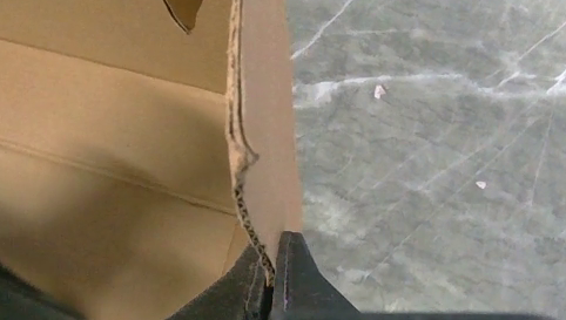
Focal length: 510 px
* **farther from lens, the spot at (40,6) or the spot at (451,42):** the spot at (451,42)
* **the spot at (226,290) depth estimate:** 96 millimetres
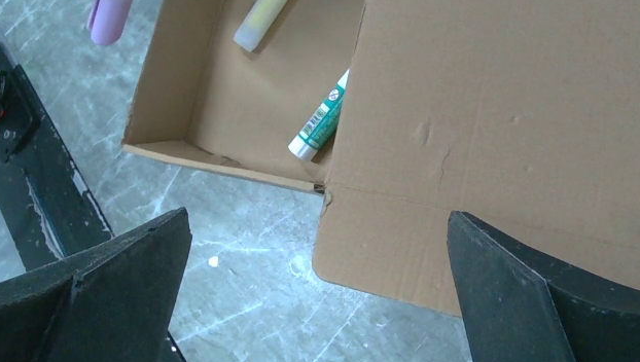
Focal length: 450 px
* **farther from lens, the spot at (538,246) or the spot at (239,156):** the spot at (239,156)
* **the spot at (147,292) depth estimate:** 119 millimetres
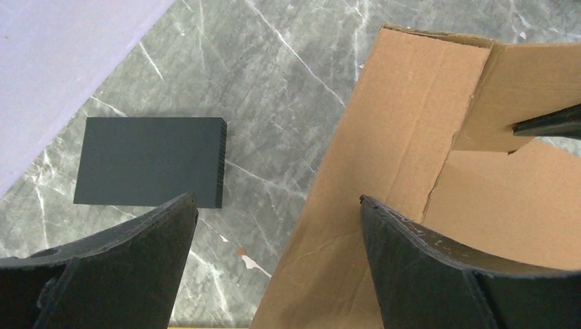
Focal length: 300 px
* **farther from lens, the spot at (368,178) or the spot at (49,147):** the spot at (49,147)
* **the spot at (166,191) depth estimate:** 315 millimetres
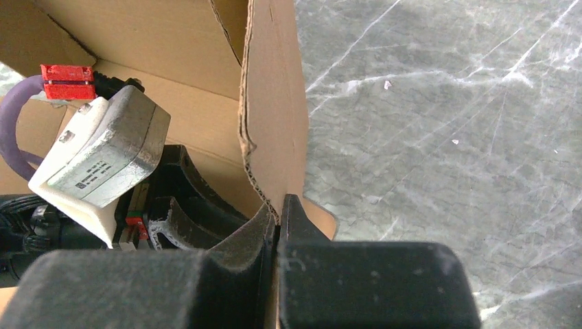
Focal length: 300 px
* **farther from lens, the spot at (327,127) or the spot at (101,70):** the spot at (101,70)
* **the spot at (64,240) depth estimate:** 171 millimetres
